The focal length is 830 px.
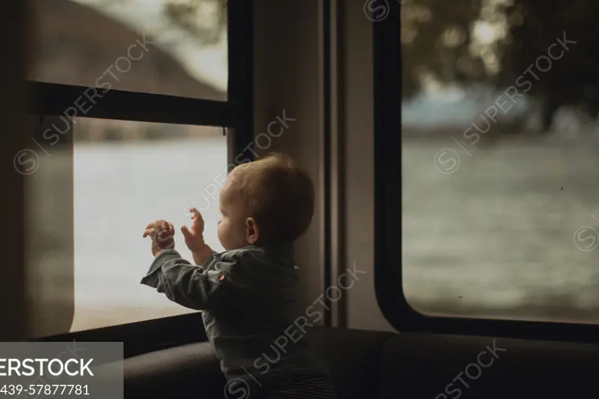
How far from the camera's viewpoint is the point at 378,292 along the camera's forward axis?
2.64 m

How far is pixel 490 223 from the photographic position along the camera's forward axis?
8.48ft

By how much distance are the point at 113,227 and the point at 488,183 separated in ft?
3.78

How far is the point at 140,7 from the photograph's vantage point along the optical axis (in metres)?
2.27

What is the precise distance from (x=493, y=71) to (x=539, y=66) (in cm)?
14

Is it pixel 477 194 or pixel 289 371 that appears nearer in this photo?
pixel 289 371

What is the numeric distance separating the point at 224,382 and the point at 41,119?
0.76 metres

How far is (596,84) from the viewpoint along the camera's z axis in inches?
94.8

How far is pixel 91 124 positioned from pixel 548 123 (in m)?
1.32

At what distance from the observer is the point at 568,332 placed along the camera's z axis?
7.84 feet

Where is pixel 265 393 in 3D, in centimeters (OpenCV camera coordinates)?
(-8, 46, 197)

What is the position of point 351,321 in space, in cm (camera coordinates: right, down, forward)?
(17, 39, 270)

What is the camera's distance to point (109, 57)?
84.3 inches

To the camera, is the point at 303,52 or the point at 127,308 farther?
the point at 303,52

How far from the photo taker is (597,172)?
2413mm

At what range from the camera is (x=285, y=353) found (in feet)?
6.55

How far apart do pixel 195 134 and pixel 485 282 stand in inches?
39.3

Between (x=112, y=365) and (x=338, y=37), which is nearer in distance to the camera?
(x=112, y=365)

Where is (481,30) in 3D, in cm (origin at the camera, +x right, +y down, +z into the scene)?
(56, -52, 256)

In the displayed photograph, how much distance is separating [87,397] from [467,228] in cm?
138

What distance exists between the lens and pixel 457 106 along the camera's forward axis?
103 inches
